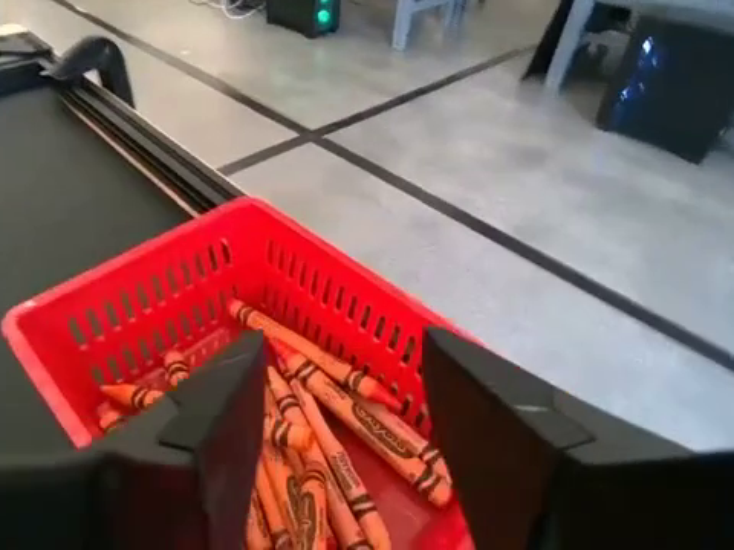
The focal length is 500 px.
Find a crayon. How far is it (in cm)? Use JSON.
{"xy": [352, 379], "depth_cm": 20.1}
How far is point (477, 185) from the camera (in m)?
1.87
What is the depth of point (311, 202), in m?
1.73
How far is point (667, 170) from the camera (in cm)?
201.5
